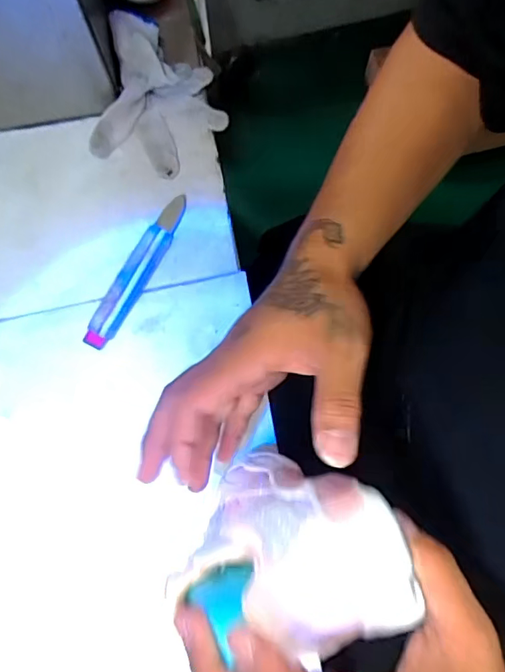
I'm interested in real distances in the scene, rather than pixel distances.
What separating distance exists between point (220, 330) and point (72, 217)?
188mm

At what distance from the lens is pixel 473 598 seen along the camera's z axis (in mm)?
241

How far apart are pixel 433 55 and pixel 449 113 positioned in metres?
0.038

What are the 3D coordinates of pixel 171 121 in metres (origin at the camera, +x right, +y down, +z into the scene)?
(-0.082, -0.219, 0.500)

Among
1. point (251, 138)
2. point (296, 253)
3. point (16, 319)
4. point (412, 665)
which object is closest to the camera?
point (412, 665)

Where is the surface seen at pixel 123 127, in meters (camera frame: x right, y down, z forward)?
(-0.129, -0.208, 0.492)

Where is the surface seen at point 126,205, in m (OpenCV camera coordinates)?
(-0.126, -0.131, 0.494)

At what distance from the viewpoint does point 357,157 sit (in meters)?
0.328

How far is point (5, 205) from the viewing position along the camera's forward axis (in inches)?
19.15

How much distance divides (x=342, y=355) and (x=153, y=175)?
31.9 cm

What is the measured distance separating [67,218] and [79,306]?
0.091m

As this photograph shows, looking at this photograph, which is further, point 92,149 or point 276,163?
point 276,163

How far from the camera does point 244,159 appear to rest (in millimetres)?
1308

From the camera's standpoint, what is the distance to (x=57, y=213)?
48.9 cm

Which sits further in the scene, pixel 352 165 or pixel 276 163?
pixel 276 163

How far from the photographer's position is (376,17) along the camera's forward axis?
1282 millimetres

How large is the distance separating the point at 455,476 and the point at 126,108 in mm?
438

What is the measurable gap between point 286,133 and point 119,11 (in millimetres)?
887

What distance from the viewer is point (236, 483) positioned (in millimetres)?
350

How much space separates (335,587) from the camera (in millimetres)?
235

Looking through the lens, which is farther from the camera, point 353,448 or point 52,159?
point 52,159

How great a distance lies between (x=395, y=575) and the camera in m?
0.241

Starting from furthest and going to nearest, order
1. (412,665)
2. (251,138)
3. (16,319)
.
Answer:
(251,138), (16,319), (412,665)
